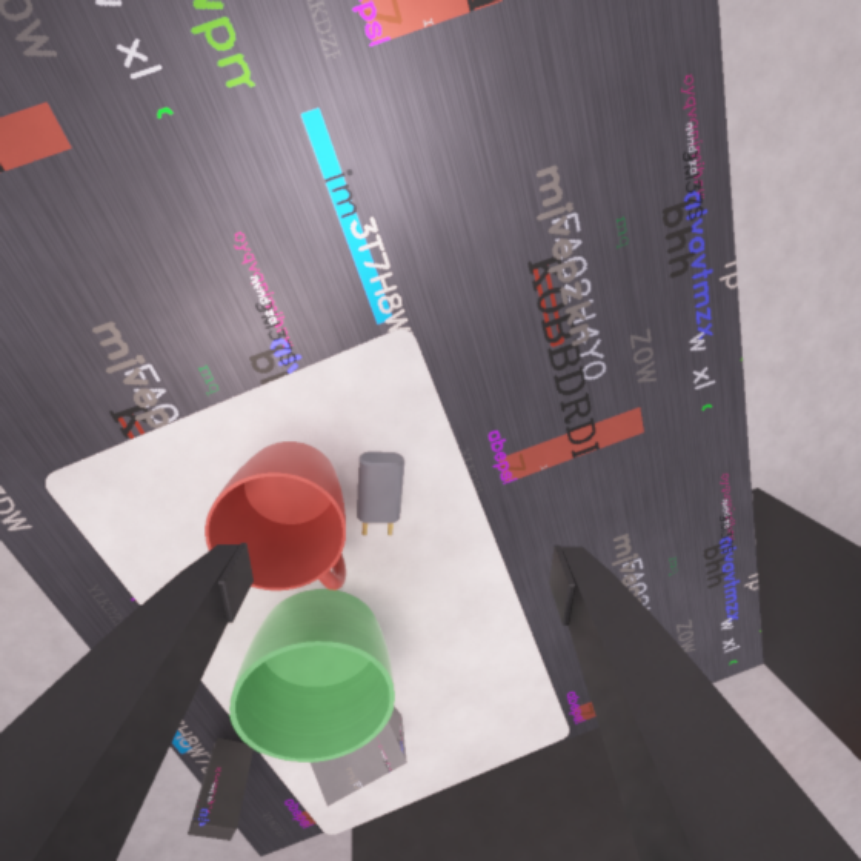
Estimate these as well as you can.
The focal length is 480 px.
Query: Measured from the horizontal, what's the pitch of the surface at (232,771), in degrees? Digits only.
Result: 90
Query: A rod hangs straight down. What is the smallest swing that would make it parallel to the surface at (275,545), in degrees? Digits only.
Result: 8
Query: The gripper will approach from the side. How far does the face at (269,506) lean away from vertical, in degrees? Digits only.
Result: 90
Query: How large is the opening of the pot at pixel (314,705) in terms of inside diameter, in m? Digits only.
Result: 0.106
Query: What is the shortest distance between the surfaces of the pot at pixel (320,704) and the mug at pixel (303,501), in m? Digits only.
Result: 0.031
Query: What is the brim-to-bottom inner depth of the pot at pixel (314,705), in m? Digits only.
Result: 0.057
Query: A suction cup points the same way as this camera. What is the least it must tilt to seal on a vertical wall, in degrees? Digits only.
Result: 68
